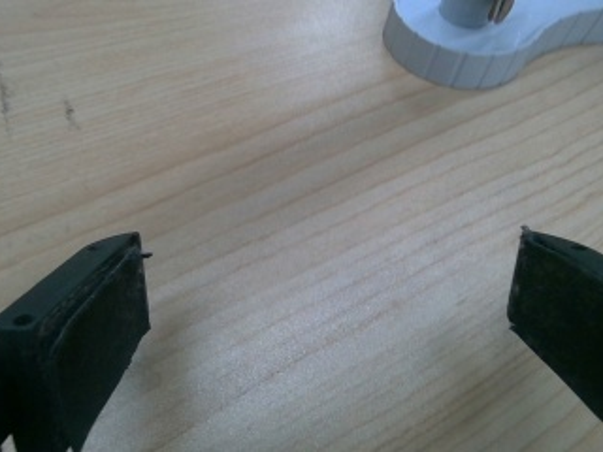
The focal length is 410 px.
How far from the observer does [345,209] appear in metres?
0.131

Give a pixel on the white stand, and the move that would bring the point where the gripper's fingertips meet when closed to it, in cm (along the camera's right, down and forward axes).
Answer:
(485, 51), offset (6.2, -7.1, 3.6)

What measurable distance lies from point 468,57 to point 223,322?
0.126 meters

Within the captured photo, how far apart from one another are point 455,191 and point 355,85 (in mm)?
57

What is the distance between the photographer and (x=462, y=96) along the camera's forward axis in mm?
159

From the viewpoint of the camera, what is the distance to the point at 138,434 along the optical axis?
0.315ft

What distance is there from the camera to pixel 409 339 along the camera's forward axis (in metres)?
0.111

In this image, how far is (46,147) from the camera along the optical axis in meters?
0.136

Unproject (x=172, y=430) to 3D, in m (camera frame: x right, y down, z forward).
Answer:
(-0.031, 0.049, 0.097)

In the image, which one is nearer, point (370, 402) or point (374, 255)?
point (370, 402)

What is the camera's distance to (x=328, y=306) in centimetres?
11.5

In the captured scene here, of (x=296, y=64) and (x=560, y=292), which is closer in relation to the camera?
(x=560, y=292)

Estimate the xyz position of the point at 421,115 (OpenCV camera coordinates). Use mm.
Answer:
(44, -41, 153)

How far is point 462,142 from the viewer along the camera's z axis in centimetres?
14.7

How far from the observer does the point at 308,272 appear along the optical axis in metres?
0.119

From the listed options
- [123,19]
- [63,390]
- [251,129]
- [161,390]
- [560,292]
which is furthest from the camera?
[123,19]

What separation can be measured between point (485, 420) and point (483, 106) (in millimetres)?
110

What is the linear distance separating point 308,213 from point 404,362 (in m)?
0.051
